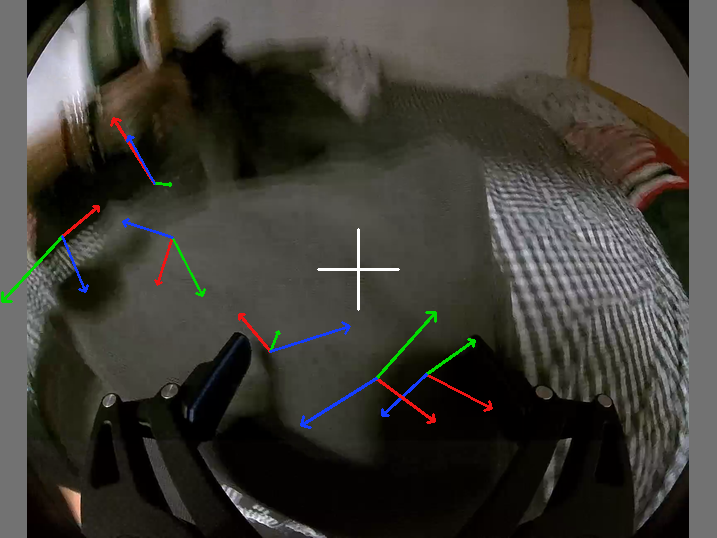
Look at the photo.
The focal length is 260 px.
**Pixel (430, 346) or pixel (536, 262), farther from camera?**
pixel (536, 262)

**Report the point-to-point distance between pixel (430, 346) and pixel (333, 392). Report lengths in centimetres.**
~4.8 cm

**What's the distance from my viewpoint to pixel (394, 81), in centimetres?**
~82.6 cm

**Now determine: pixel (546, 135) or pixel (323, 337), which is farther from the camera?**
pixel (546, 135)

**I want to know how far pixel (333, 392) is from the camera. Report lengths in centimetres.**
~10.2 cm

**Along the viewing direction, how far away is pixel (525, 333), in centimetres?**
~12.0 cm

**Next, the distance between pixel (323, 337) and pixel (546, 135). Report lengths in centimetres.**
~64.1 cm

